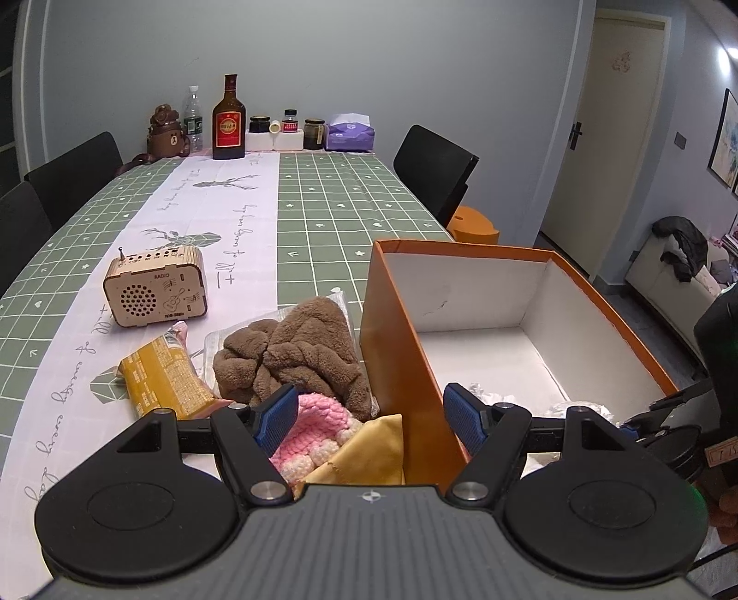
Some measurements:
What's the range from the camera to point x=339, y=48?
871 mm

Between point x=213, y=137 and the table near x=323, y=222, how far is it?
543 mm

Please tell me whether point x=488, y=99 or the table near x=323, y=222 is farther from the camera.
point x=488, y=99

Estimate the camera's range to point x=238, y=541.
45 mm

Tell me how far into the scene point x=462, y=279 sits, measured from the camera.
347 mm

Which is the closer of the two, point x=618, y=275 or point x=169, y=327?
point x=169, y=327

